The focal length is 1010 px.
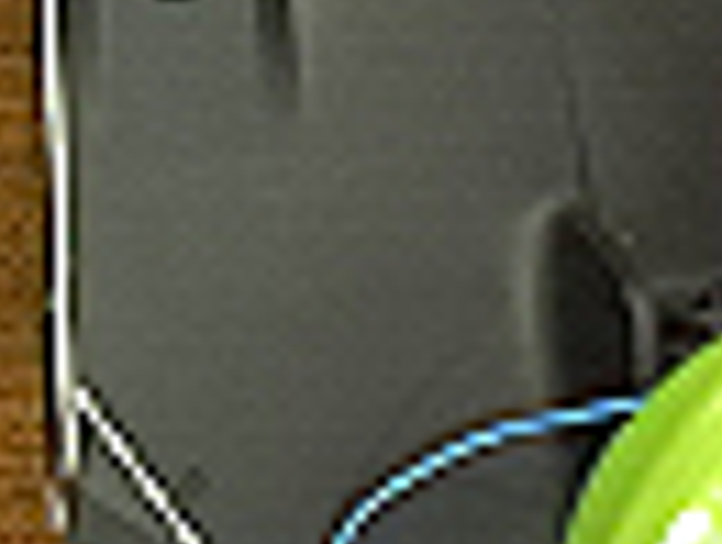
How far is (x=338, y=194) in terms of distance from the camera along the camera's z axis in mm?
421

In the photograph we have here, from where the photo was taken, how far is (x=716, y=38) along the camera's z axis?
0.511 meters

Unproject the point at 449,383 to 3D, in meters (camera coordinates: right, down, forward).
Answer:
(0.037, 0.046, 0.419)

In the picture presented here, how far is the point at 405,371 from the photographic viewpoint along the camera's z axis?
41.7cm

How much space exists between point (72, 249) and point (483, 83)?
190 millimetres

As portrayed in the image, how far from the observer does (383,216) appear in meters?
0.422

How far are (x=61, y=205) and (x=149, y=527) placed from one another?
5.33 inches

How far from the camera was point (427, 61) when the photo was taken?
1.435ft

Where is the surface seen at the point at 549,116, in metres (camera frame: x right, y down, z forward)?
(0.085, -0.070, 0.452)

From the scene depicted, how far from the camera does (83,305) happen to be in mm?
413

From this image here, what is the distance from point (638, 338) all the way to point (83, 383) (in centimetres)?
23.6

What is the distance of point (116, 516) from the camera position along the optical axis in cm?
40.6

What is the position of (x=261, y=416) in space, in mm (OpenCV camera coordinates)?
(-40, 58, 408)

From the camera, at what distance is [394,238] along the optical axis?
0.422 m

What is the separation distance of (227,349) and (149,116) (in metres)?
0.103

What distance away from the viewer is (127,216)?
1.352 ft

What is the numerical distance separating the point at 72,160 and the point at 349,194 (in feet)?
0.379

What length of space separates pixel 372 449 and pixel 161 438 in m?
0.085
